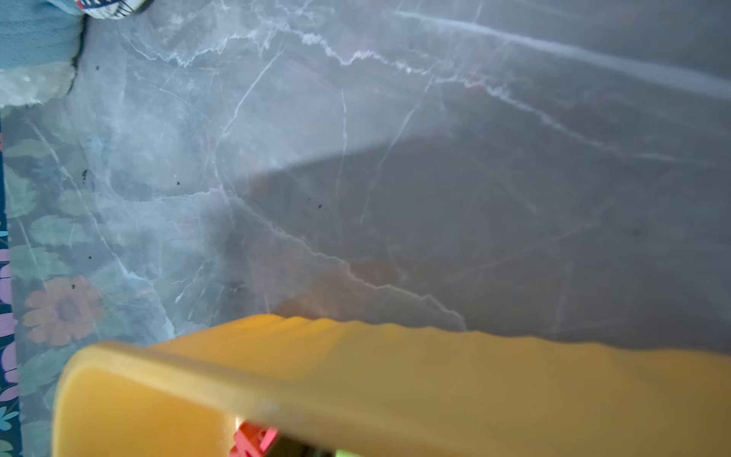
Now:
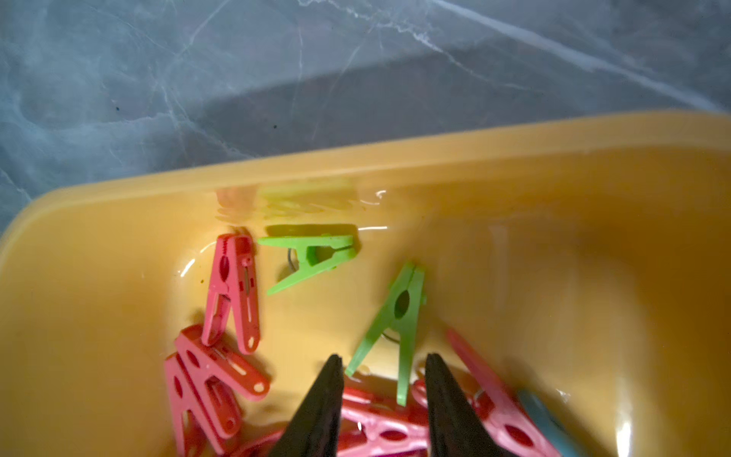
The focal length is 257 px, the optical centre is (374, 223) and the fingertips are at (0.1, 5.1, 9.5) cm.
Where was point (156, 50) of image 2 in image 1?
[206, 124]
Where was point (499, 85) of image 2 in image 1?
[626, 154]
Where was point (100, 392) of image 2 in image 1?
out of view
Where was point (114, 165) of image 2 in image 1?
[178, 238]
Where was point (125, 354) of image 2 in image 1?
out of view
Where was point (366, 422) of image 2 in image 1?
out of view
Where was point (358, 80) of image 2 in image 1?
[414, 151]
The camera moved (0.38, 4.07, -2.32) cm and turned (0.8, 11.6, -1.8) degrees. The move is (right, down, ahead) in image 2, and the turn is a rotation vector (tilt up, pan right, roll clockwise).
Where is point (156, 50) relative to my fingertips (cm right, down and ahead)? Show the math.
Same point in image 1: (206, 124)
Lens distortion: small, but non-square pixels can throw off triangulation
Estimated depth ≈ 15.5 cm
Right of the camera ≈ -13.3 cm
Down from the camera ≈ -9.8 cm
From the fingertips = (right, down, depth) − fingertips = (-13.3, -9.8, 15.5) − (0.1, 5.1, 9.5) = (-13.4, -14.9, 6.0) cm
If I closed now, would that point be between the fingertips? no
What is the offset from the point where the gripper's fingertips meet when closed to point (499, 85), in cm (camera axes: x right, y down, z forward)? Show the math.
Same point in image 1: (626, 154)
Lens distortion: small
Corrected for the turn = (626, 154) rotated by (-0.8, -11.6, 1.8) degrees = (541, 174)
Shift in y = 174 − 85 = 89 px
Pixels from centre = 174 − 223 = -49 px
Depth = (focal length × move down − pixels from centre × move ahead) / shift = (257 × 4.07 − (-49) × (-2.32)) / 89 = (1045.99 − 113.68) / 89 = 932.31 / 89 = 10.5 cm
Right of the camera ≈ 5.1 cm
Down from the camera ≈ -5.2 cm
From the fingertips = (right, down, depth) − fingertips = (5.1, -5.2, 10.5) − (0.1, 5.1, 9.5) = (5.0, -10.3, 1.0) cm
If I closed now, would that point be between the fingertips? no
